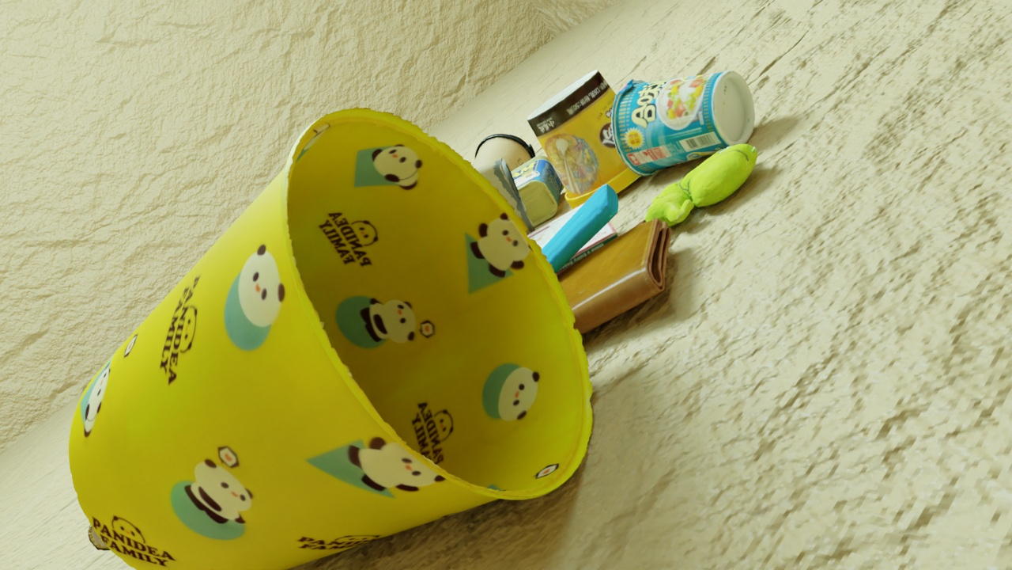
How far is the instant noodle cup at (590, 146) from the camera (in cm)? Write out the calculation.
Edges: (566, 87), (618, 193)
Real size ≈ 12.9 cm
Apparent size = √((618 − 566)² + (193 − 87)²) = 118 px
Focal length ≈ 730 px
Distance = focal length × real size ÷ apparent size = 730 × 12.9 ÷ 118 = 79.8 cm
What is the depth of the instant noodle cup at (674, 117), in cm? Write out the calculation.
Edges: (611, 130), (754, 116)
Real size ≈ 14.0 cm
Apparent size = √((754 − 611)² + (130 − 116)²) = 144 px
Distance = focal length × real size ÷ apparent size = 730 × 14.0 ÷ 144 = 71.0 cm
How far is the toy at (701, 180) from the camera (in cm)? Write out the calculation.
Edges: (646, 221), (752, 146)
Real size ≈ 10.9 cm
Apparent size = √((752 − 646)² + (221 − 146)²) = 130 px
Distance = focal length × real size ÷ apparent size = 730 × 10.9 ÷ 130 = 61.2 cm
